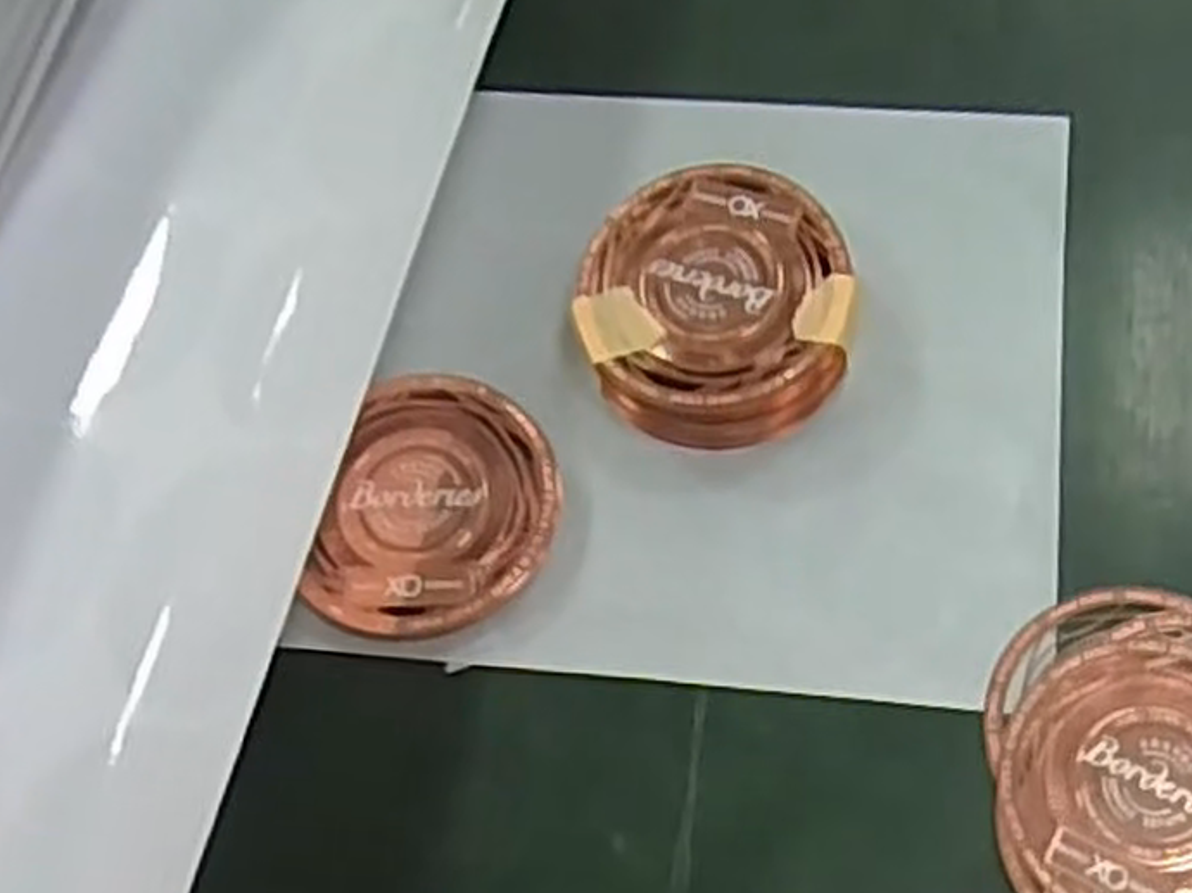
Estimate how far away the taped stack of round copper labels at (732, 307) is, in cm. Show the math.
Edges: (571, 307), (856, 307)
True size ≈ 6.4 cm
Apparent size = 856 − 571 = 285 px
Focal length ≈ 1300 px
Distance = focal length × true size / apparent size = 1300 × 6.4 / 285 = 29.2 cm
